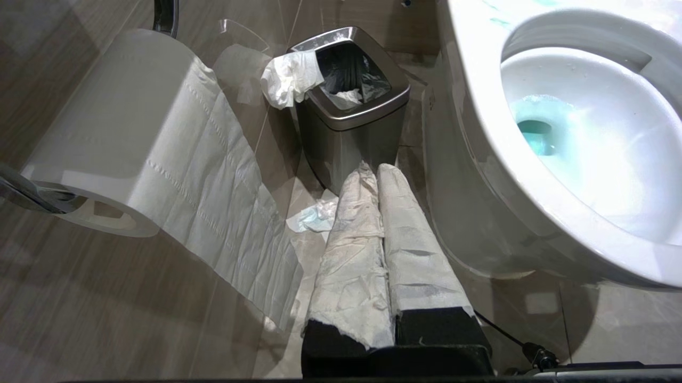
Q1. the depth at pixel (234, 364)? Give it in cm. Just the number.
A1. 57.1

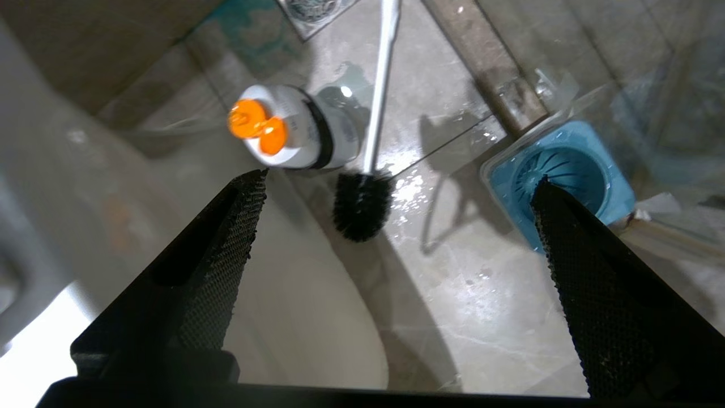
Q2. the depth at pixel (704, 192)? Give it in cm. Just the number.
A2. 44.2

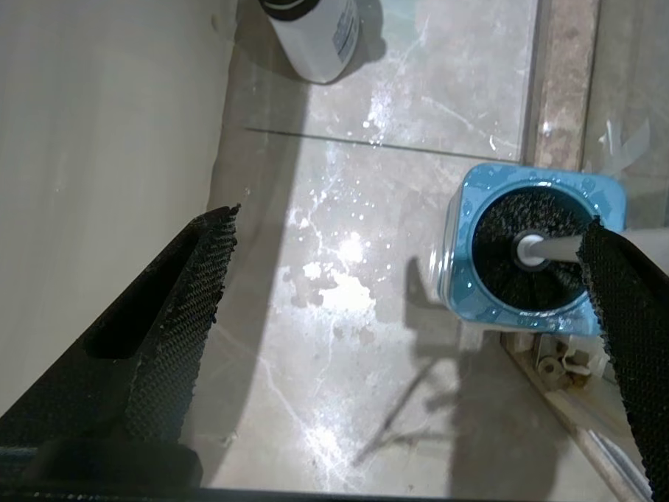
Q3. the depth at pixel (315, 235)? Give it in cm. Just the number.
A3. 48.1

